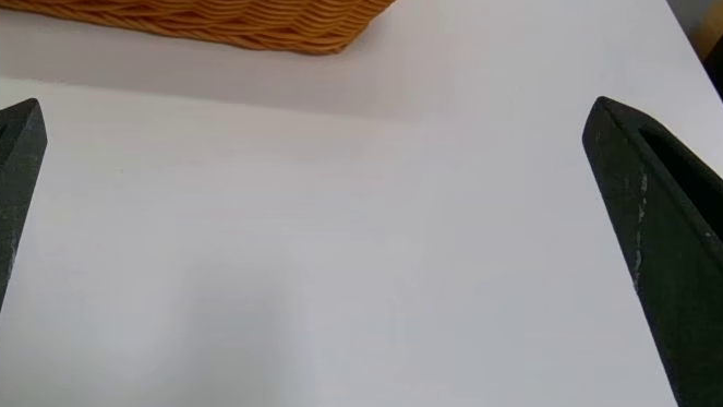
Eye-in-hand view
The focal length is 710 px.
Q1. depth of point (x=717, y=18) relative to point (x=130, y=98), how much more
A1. Around 1.348 meters.

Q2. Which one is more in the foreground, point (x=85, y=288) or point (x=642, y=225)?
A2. Point (x=642, y=225).

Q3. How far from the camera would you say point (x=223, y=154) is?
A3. Around 0.323 meters.

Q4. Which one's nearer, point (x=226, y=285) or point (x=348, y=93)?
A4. Point (x=226, y=285).

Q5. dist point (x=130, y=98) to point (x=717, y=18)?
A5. Around 1.653 meters.

